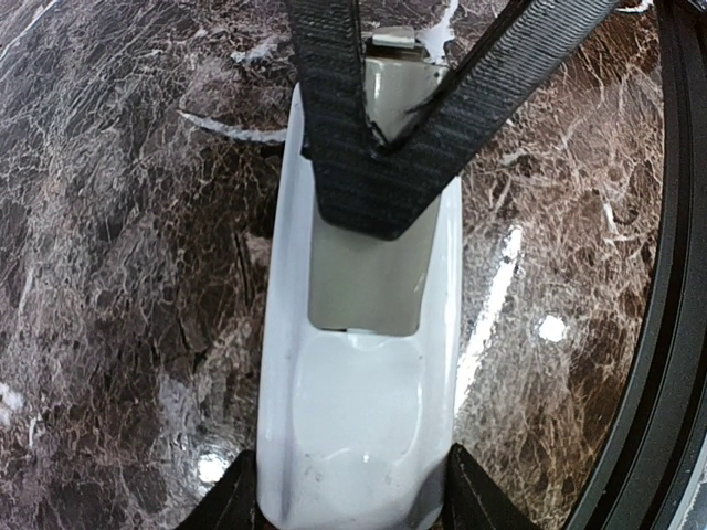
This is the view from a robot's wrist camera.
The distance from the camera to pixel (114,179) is 0.114 m.
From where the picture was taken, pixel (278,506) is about 0.079 m away.
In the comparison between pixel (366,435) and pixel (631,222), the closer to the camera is pixel (366,435).
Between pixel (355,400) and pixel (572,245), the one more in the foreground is pixel (355,400).
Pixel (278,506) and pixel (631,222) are 0.147 m apart.
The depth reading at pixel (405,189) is 0.061 m.
